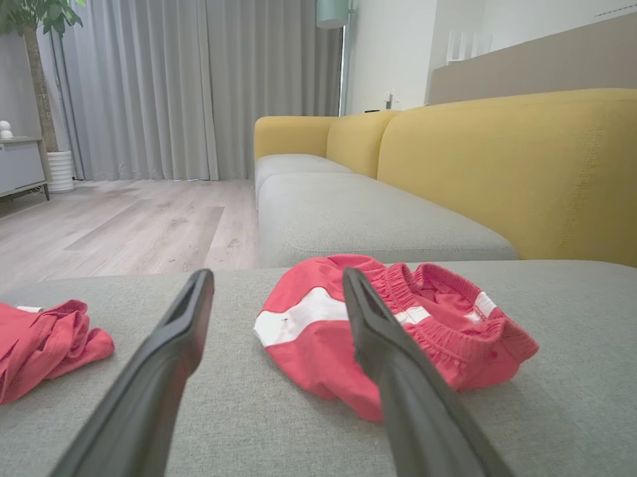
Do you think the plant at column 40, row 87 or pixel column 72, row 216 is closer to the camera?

Pixel column 72, row 216.

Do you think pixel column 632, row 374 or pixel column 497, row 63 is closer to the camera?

Pixel column 632, row 374.

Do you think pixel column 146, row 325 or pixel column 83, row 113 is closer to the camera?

Pixel column 146, row 325.

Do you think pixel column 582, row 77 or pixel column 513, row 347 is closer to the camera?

Pixel column 513, row 347.

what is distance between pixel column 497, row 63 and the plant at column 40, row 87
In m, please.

About 3.28 m.

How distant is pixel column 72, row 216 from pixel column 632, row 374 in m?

About 2.56 m.

